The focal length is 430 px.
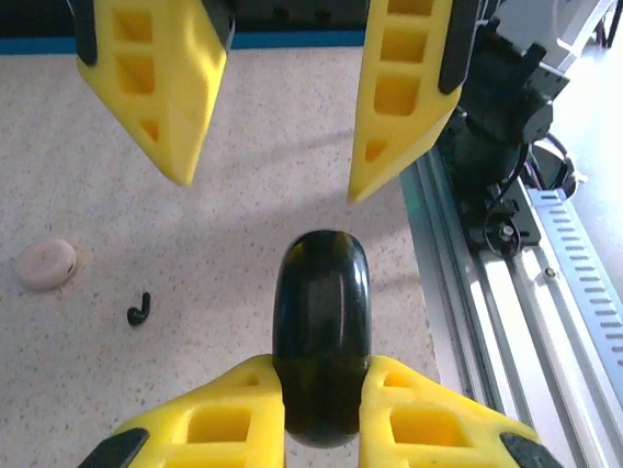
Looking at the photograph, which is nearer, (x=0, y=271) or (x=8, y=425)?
(x=8, y=425)

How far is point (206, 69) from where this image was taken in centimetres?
13.7

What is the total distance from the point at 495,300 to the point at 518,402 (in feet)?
0.280

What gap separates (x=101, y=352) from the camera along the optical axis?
1.141ft

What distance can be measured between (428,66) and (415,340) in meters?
0.284

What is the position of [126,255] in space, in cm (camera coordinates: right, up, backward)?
(-17.4, -2.0, -40.3)

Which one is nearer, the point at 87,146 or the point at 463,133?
the point at 463,133

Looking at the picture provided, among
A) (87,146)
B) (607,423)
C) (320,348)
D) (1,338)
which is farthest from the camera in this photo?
(87,146)

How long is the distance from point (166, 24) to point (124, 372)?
303mm

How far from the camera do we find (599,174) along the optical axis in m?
0.458

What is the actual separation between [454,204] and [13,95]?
56.5 cm

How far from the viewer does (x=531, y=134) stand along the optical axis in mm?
354

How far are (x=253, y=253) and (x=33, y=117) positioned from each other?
354mm

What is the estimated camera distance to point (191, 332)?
357mm

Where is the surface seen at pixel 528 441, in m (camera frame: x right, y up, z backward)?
(0.030, -0.029, -0.059)

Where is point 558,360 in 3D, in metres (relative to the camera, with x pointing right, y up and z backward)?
(0.198, -0.101, -0.337)

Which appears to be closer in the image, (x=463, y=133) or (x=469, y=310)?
(x=469, y=310)

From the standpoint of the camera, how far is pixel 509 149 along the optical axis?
15.48 inches

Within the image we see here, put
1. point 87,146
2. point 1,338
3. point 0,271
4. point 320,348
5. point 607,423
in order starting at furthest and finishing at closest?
point 87,146 → point 0,271 → point 1,338 → point 607,423 → point 320,348

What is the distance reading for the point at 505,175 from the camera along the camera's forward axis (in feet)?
1.384

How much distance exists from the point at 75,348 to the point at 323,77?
424mm

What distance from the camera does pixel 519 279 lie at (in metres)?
0.383

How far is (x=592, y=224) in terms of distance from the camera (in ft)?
1.371
